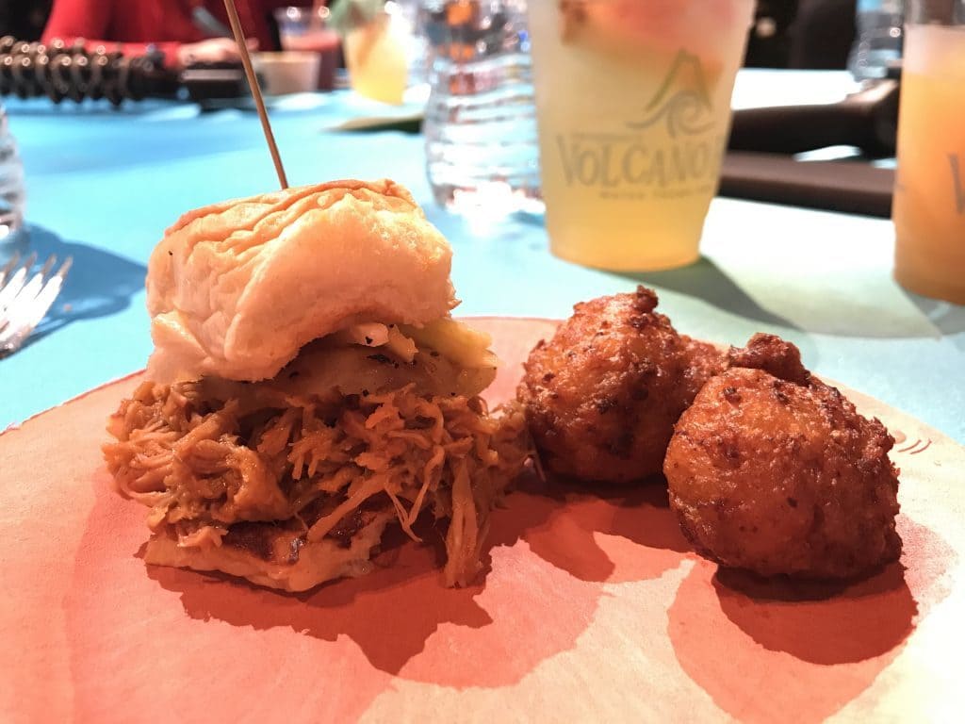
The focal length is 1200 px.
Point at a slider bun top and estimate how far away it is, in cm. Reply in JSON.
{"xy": [288, 276], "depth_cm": 23.5}
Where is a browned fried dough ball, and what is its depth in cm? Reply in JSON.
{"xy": [781, 472], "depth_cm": 23.0}
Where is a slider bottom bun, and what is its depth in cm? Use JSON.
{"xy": [275, 555], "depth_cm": 23.6}
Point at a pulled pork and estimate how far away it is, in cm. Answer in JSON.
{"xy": [313, 461], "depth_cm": 24.6}
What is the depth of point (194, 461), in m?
0.247
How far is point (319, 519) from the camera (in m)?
0.243
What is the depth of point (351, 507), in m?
0.246
